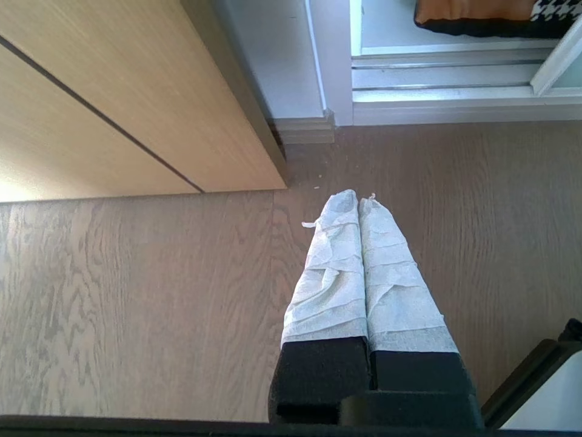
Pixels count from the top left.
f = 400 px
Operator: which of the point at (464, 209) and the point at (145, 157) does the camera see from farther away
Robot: point at (464, 209)
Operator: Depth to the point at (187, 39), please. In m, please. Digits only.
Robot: 0.327
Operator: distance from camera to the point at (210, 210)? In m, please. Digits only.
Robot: 0.738
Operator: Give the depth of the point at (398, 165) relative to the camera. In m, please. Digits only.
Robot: 0.706
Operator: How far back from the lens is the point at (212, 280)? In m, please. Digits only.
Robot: 0.705
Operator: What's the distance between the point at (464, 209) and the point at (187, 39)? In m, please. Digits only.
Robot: 0.534
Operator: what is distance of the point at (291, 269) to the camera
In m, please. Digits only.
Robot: 0.689
